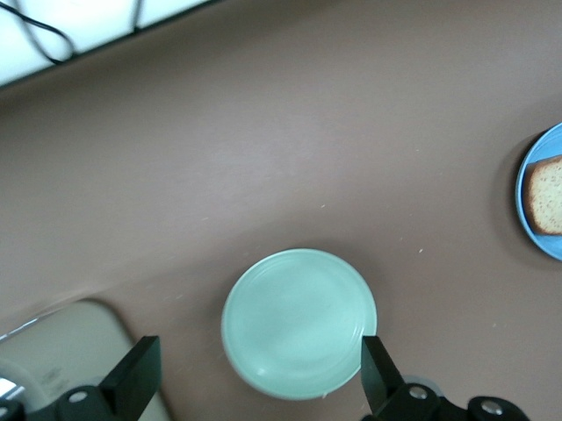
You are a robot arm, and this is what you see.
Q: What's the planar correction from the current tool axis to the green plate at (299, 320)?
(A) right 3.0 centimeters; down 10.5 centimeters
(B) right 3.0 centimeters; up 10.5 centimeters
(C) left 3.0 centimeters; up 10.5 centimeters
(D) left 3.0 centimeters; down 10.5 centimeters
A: A
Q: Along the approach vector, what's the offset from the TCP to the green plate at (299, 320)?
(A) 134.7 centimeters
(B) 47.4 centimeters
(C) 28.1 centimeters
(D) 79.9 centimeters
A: C
